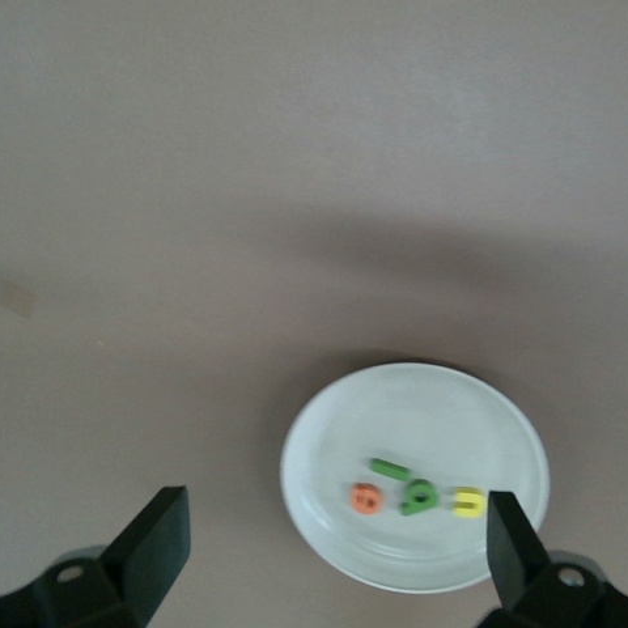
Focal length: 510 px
Q1. Please say distance from gripper finger tip until the beige plate at (412, 406). Answer in centimeters.
A1. 22.6 centimeters

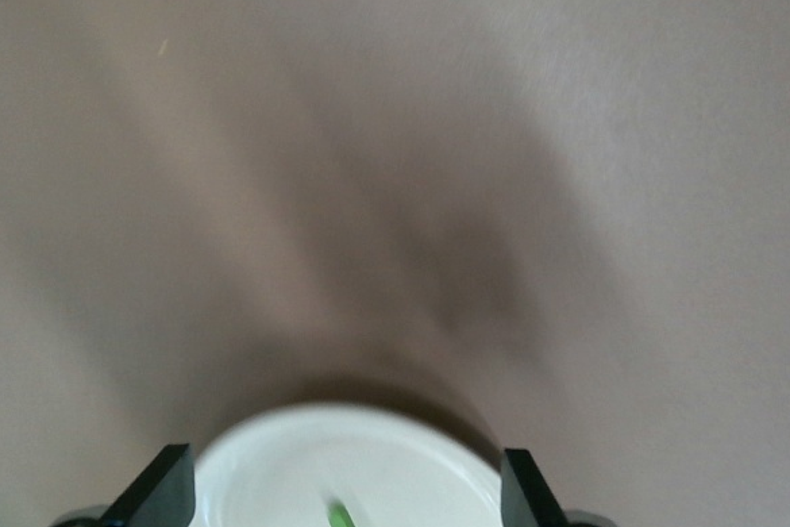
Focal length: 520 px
Q2. Please say distance from gripper finger tip until the beige plate at (264, 484). Answer in centimeters.
A2. 13.8 centimeters

